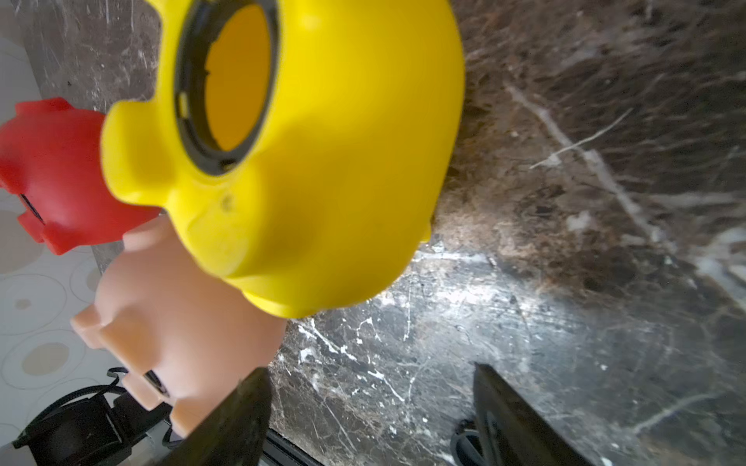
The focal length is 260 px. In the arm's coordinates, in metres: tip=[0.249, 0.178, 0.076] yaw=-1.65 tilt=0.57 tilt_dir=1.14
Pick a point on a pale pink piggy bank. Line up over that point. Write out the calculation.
Pale pink piggy bank: pixel (180, 326)
Spot straight below the gripper: (434, 296)
Gap right in the picture ≈ -0.106 m
Gap up in the picture ≈ -0.007 m
Picture right, in the arm's axes = (cos(yaw), sin(yaw)) = (cos(-1.65), sin(-1.65)) = (-0.079, -0.997)
Picture up, in the arm's axes = (-sin(yaw), cos(yaw)) = (0.997, -0.079)
Move = gap right · picture right + gap up · picture up = -0.106 · (-0.079, -0.997) + (-0.007) · (0.997, -0.079) = (0.001, 0.106) m
New position = tip + move = (0.249, 0.178) + (0.001, 0.106) = (0.250, 0.284) m
Length of the move = √(0.001² + 0.106²) = 0.106 m
Lined up to begin with (within 0.02 m)? 0.106 ≥ 0.02, so no
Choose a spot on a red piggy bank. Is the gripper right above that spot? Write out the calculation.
Red piggy bank: pixel (63, 195)
Spot straight below the gripper: (434, 296)
Gap right in the picture ≈ -0.273 m
Gap up in the picture ≈ 0.043 m
Picture right, in the arm's axes = (cos(yaw), sin(yaw)) = (cos(-1.65), sin(-1.65)) = (-0.079, -0.997)
Picture up, in the arm's axes = (-sin(yaw), cos(yaw)) = (0.997, -0.079)
Move = gap right · picture right + gap up · picture up = -0.273 · (-0.079, -0.997) + 0.043 · (0.997, -0.079) = (0.064, 0.269) m
New position = tip + move = (0.249, 0.178) + (0.064, 0.269) = (0.313, 0.447) m
Length of the move = √(0.064² + 0.269²) = 0.277 m
Lined up (within 0.02 m)? 0.277 ≥ 0.02, so no
